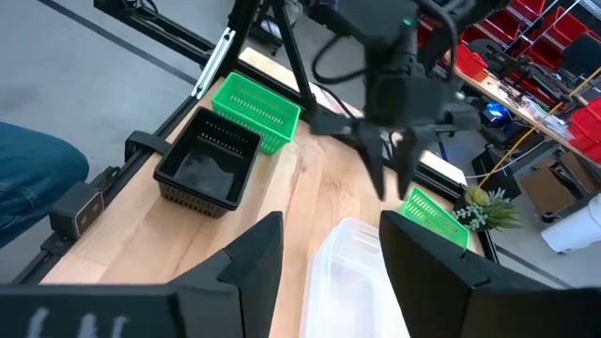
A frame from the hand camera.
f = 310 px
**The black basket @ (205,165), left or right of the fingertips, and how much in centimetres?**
16.2 cm left

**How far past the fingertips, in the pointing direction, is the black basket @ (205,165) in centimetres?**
35.4 cm

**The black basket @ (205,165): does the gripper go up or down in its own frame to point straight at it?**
down

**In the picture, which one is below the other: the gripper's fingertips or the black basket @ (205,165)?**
the gripper's fingertips

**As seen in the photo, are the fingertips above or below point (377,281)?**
above

